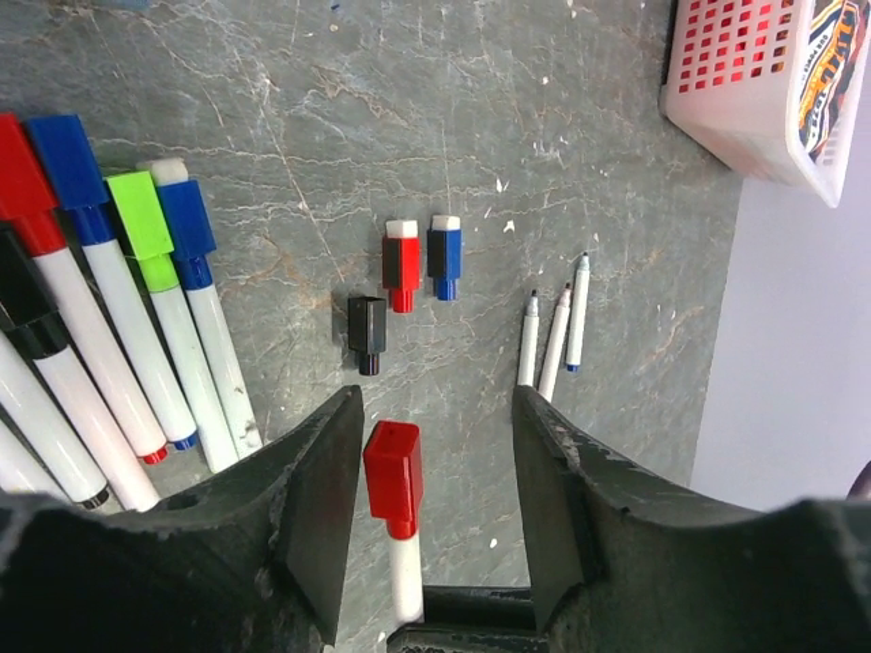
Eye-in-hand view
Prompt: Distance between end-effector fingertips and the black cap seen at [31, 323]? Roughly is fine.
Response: approximately 11 centimetres

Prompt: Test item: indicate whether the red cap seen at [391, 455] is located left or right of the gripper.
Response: left

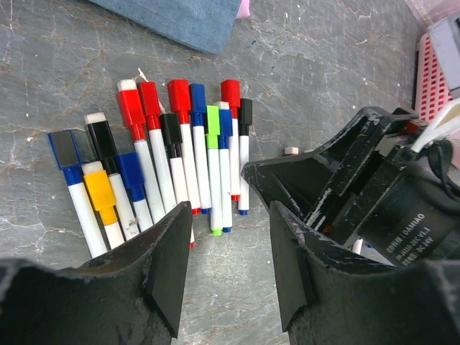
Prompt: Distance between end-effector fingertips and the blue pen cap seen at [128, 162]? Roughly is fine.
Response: approximately 8 centimetres

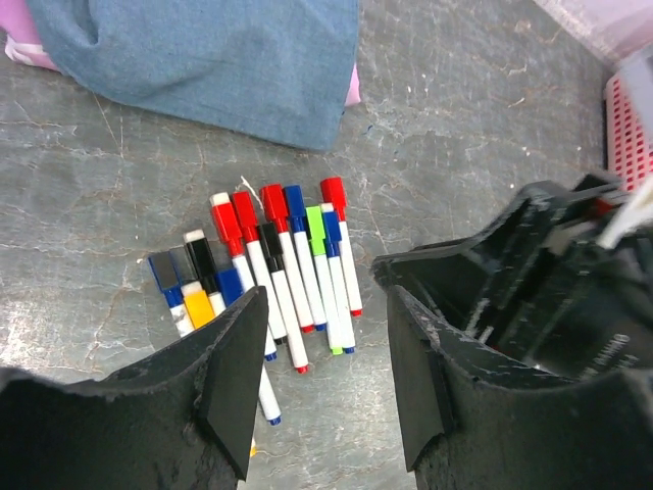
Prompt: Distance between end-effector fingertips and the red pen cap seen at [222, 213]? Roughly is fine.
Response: approximately 13 centimetres

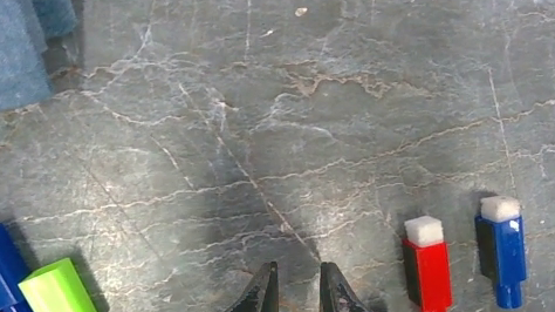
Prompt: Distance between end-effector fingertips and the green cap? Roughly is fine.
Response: approximately 7 centimetres

